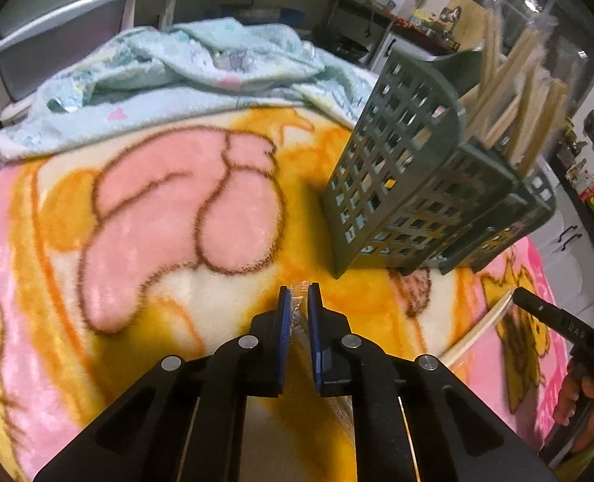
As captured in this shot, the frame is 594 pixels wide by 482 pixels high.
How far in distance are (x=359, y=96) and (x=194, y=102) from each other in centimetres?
18.9

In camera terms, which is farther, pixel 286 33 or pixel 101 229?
pixel 286 33

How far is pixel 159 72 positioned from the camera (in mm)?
178

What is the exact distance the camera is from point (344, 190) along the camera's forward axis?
152mm

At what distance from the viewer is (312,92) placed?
0.243 metres

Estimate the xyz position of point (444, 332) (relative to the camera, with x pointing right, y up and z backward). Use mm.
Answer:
(111, -69, -154)

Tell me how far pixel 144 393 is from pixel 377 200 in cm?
12.9

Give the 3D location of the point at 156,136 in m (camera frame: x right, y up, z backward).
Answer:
(-0.114, 0.085, -0.165)

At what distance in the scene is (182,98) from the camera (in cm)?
19.2

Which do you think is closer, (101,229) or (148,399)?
(148,399)

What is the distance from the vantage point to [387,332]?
0.141 meters

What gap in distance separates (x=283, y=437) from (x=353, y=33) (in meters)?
1.576

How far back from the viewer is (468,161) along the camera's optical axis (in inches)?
3.10

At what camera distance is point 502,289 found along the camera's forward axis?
208 mm

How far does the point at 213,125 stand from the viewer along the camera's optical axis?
0.626 feet

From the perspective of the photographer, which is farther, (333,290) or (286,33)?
(286,33)

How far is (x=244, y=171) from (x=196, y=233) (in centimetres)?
6.2

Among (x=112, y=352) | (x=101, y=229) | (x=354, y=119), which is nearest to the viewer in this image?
(x=112, y=352)

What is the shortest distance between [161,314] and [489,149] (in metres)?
0.240

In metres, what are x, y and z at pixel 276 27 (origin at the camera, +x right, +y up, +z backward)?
(-0.029, 0.312, -0.260)

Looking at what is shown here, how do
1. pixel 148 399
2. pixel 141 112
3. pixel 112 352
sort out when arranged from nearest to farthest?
1. pixel 148 399
2. pixel 112 352
3. pixel 141 112

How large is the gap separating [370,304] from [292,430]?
8.9cm

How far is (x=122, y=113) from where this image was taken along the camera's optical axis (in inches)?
6.38
